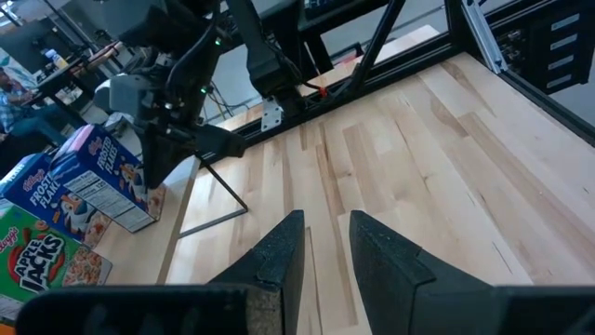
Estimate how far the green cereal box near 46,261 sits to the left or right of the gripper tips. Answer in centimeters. left by 26.0 centimeters
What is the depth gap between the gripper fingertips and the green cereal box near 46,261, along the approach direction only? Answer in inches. approx. 5.8 inches
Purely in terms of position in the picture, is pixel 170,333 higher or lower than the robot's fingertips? lower
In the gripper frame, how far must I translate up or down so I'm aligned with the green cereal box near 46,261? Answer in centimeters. down by 13.0 centimeters
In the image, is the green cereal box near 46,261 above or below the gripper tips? below
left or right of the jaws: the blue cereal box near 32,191 left
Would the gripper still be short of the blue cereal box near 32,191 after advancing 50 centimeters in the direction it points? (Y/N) N
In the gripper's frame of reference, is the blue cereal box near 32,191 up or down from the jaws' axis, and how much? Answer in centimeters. down by 8.9 centimeters
